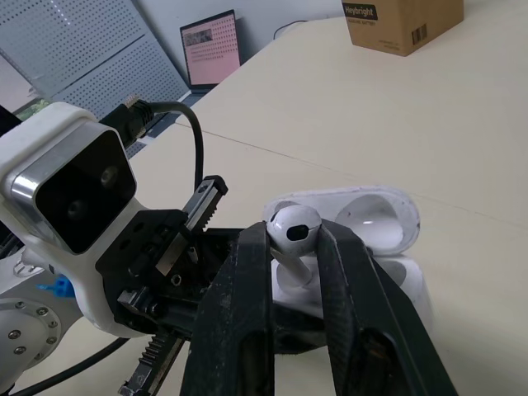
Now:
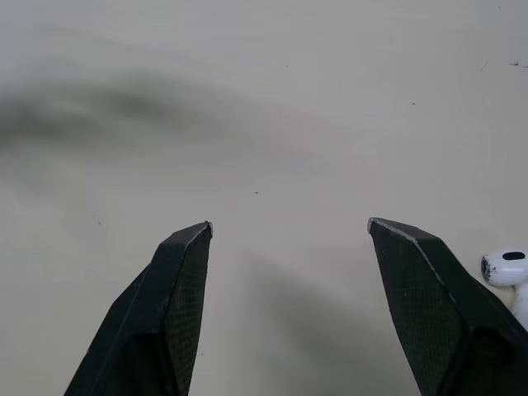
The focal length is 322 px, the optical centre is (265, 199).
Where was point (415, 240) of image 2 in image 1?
on the gripper
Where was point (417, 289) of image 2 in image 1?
on the gripper
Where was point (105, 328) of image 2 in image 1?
on the gripper
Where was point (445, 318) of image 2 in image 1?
on the gripper
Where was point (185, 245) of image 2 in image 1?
on the gripper
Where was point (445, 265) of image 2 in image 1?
on the gripper
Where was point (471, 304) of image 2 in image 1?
on the gripper
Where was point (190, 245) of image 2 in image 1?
on the gripper
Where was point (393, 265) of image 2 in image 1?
on the gripper
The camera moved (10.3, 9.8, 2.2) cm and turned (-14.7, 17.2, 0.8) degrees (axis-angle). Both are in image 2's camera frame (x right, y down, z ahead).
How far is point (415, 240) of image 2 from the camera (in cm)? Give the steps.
Same point in image 1: it moves with the camera, so can't triangulate
Depth ≈ 7.5 cm
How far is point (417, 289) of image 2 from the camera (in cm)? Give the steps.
Same point in image 1: it moves with the camera, so can't triangulate
Depth ≈ 7.2 cm
